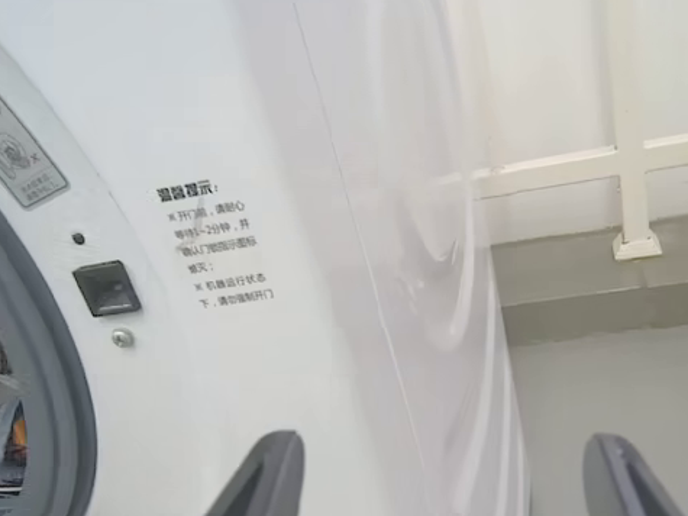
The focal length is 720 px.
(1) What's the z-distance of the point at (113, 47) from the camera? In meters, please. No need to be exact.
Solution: Maybe 0.23 meters.
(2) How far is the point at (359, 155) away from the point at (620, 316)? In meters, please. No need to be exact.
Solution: Approximately 0.77 meters.
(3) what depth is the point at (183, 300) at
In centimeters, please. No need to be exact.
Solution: About 26 centimeters from the camera.
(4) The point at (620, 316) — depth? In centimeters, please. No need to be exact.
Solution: It's about 96 centimeters away.
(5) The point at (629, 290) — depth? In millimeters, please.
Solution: I'd estimate 942 millimeters.
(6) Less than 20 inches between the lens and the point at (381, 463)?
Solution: Yes.
